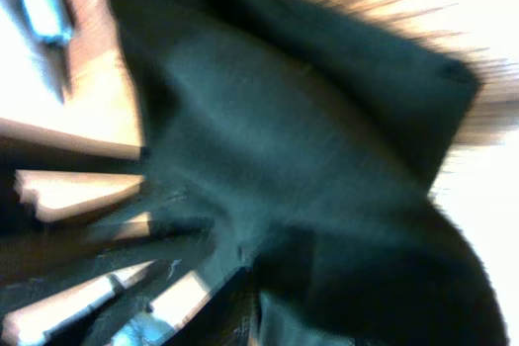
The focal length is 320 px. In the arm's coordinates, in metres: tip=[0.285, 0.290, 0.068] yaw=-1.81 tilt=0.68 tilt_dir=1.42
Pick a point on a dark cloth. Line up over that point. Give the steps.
Dark cloth: pixel (303, 109)
Where the gripper would land: (402, 184)
Gap right in the picture ≈ -0.054 m
Gap up in the picture ≈ 0.026 m
Picture right, in the arm's axes = (cos(yaw), sin(yaw)) = (cos(-1.81), sin(-1.81)) = (-0.237, -0.972)
Picture up, in the arm's axes = (-sin(yaw), cos(yaw)) = (0.972, -0.237)
Move = gap right × picture right + gap up × picture up = -0.054 × (-0.237, -0.972) + 0.026 × (0.972, -0.237) = (0.038, 0.046) m
New position = tip + move = (0.285, 0.290) + (0.038, 0.046) = (0.323, 0.336) m
Distance to move = √(0.038² + 0.046²) = 0.060 m
Lined up before moving (within 0.02 m)? 0.060 ≥ 0.02, so no
